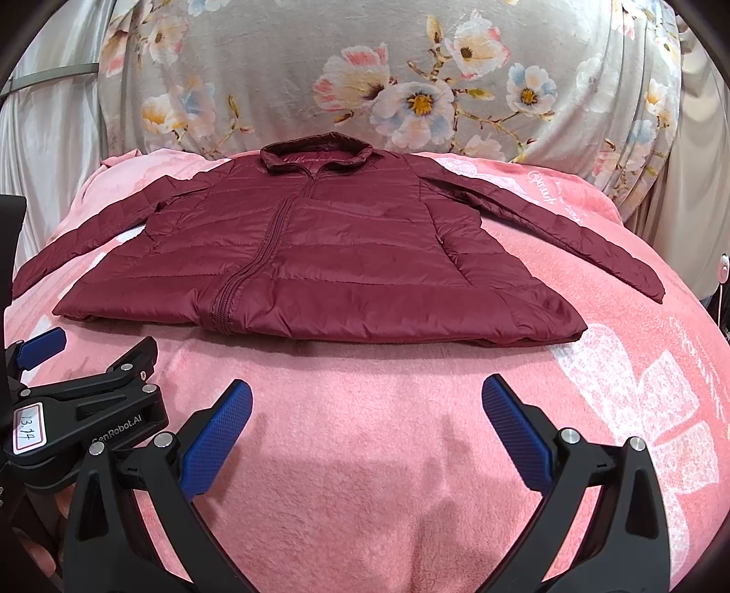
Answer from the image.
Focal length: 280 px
**How far is the spot at (451,372) from where the picture was taken, in millimetres?**
about 171 mm

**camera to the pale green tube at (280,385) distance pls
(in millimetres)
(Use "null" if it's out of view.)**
null

**Out of the spot at (325,387) and the pink blanket at (365,479), which one is the farther away? (Use "null" if it's out of view.)**
the spot at (325,387)

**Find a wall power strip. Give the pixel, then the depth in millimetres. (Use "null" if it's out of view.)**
null

